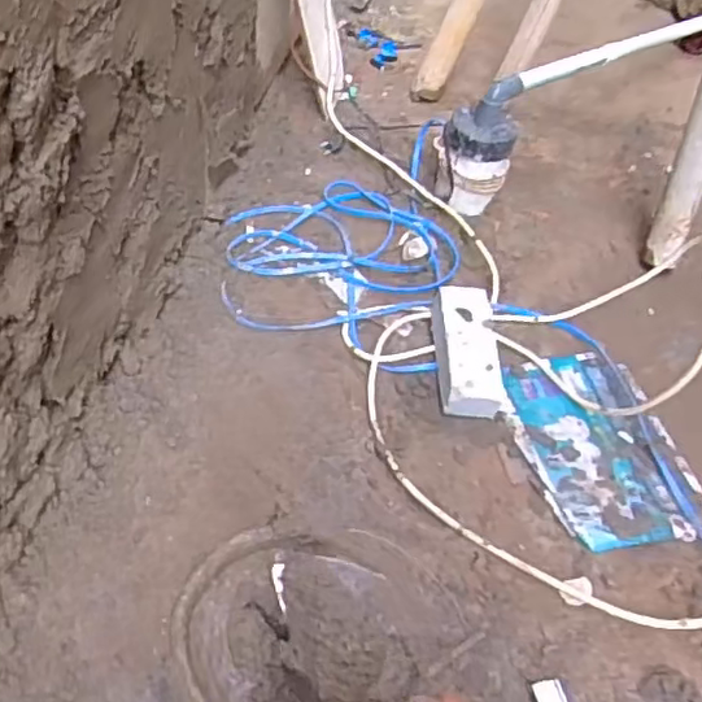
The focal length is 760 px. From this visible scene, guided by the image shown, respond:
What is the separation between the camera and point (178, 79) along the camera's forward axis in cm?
103.8

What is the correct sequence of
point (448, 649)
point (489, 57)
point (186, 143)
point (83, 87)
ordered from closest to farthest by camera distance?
point (83, 87), point (448, 649), point (186, 143), point (489, 57)

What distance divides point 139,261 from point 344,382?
356mm

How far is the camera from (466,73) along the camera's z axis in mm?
1919

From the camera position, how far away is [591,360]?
48.38 inches

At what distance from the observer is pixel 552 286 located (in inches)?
53.09

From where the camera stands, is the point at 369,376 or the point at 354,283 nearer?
the point at 369,376

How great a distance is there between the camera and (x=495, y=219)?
57.59 inches

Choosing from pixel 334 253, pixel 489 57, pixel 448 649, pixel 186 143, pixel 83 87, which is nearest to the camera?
pixel 83 87

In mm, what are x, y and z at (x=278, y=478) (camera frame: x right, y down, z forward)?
(-102, 172, 1044)

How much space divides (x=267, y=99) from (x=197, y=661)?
123.8 centimetres

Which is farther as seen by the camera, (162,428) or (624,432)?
(624,432)

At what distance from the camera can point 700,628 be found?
97.8 cm

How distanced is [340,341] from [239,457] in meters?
0.27

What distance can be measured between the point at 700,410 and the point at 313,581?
29.05 inches

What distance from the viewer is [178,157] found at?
1118mm

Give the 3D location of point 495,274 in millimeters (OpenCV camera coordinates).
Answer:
(243, -135, 1340)

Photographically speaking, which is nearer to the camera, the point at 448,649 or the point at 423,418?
the point at 448,649

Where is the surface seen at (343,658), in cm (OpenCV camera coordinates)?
(-1.0, 26.0, 66.9)

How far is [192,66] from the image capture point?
1087 mm

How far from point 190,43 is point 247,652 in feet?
2.67

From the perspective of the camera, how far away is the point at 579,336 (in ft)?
4.14

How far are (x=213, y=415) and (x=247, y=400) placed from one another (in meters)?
0.06
